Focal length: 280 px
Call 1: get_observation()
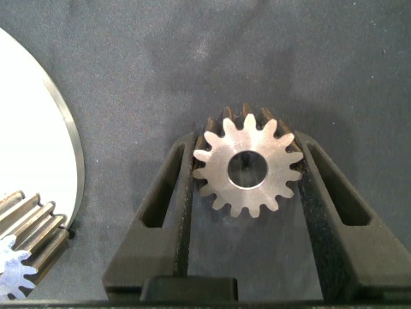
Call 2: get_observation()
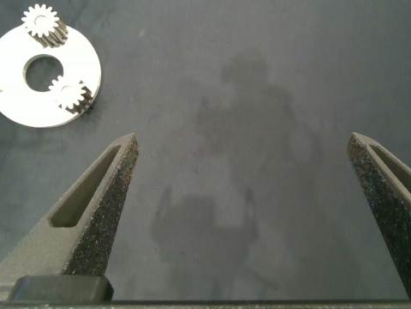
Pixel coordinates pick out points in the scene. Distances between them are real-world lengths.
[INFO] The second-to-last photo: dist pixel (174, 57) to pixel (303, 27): 0.053 m
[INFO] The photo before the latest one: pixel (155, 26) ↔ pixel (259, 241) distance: 0.112 m
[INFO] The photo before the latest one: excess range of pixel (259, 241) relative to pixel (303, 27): 0.034 m
